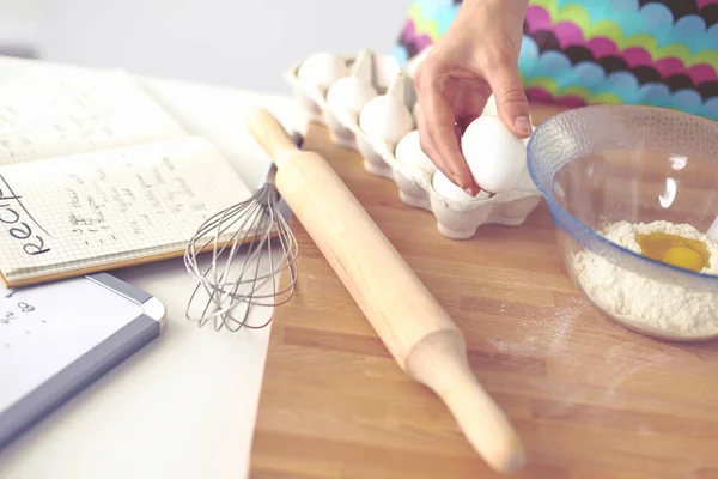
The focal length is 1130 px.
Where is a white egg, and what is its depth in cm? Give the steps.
Location: (493, 153)
Edge pixels: (478, 117), (509, 188)
Apparent size = √((509 − 478)² + (188 − 117)²) = 77 px
Actual size ≈ 5.4 cm
Depth = focal length × actual size / apparent size = 1130 × 5.4 / 77 = 79.2 cm
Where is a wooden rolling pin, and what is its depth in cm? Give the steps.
Location: (388, 291)
Edge pixels: (255, 111), (517, 467)
Apparent size = √((517 − 255)² + (467 − 111)²) = 442 px
Actual size ≈ 28.8 cm
Depth = focal length × actual size / apparent size = 1130 × 28.8 / 442 = 73.6 cm
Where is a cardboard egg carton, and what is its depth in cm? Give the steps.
Location: (384, 150)
Edge pixels: (305, 61), (518, 224)
Apparent size = √((518 − 305)² + (224 − 61)²) = 268 px
Actual size ≈ 21.3 cm
Depth = focal length × actual size / apparent size = 1130 × 21.3 / 268 = 89.8 cm
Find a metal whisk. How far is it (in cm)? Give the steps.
Location: (242, 259)
Edge pixels: (215, 328), (299, 139)
Apparent size = √((299 − 215)² + (328 − 139)²) = 207 px
Actual size ≈ 15.0 cm
Depth = focal length × actual size / apparent size = 1130 × 15.0 / 207 = 81.9 cm
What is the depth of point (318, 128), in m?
0.980
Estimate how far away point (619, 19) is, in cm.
98.2
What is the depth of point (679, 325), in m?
0.765
